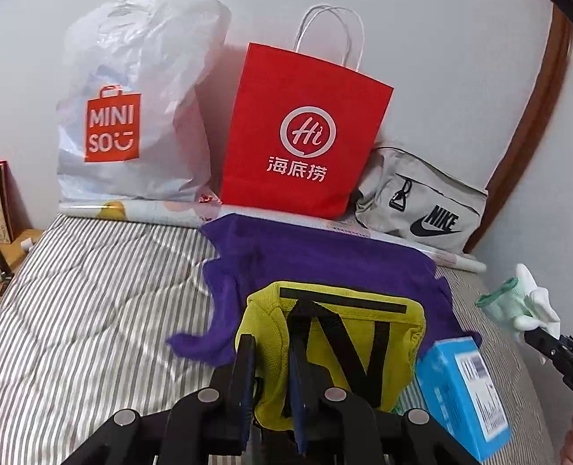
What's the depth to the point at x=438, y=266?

0.524 meters

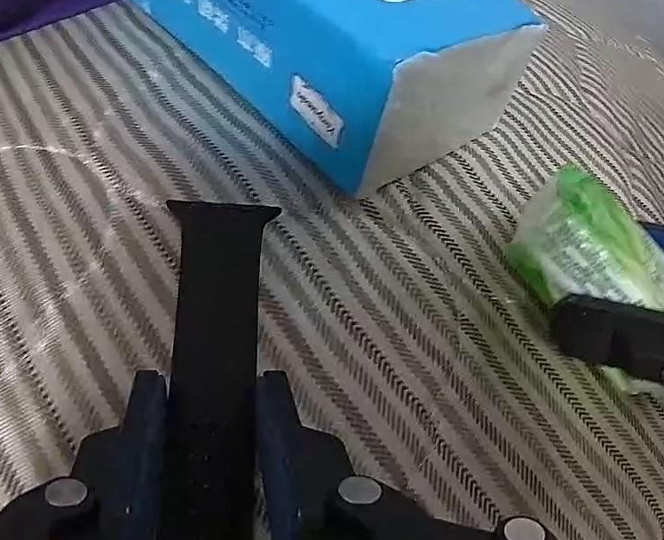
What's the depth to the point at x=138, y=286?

0.139 meters

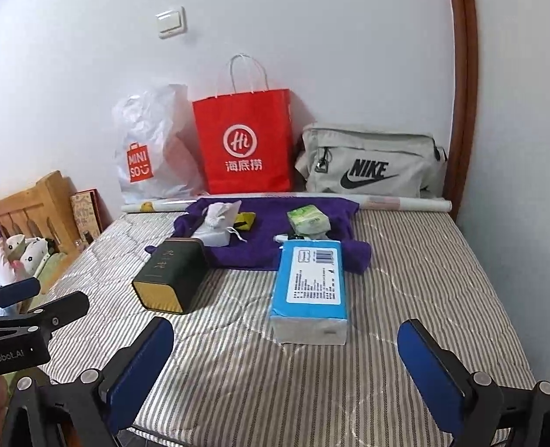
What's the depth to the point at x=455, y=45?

0.502 meters

